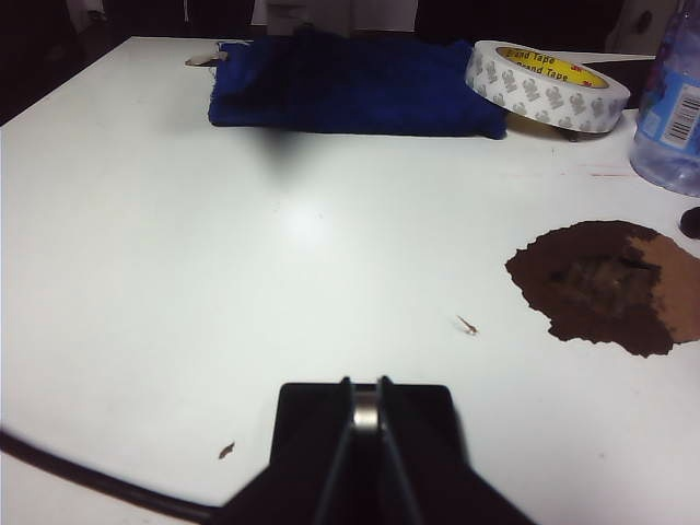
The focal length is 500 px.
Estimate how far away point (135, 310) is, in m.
0.188
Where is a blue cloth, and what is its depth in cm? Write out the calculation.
Position in the image: (310, 81)
Opposite edges: (217, 74), (471, 91)
Size in pixels = √((471 − 217)² + (91 − 74)²) = 255 px
True size ≈ 19.0 cm
Depth = focal length × true size ÷ size in pixels = 500 × 19.0 ÷ 255 = 37.3 cm
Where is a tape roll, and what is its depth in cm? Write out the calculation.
Position in the image: (555, 92)
Opposite edges: (468, 62), (620, 113)
Size in pixels = √((620 − 468)² + (113 − 62)²) = 160 px
True size ≈ 10.8 cm
Depth = focal length × true size ÷ size in pixels = 500 × 10.8 ÷ 160 = 33.8 cm
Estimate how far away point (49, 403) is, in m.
0.156
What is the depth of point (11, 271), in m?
0.203
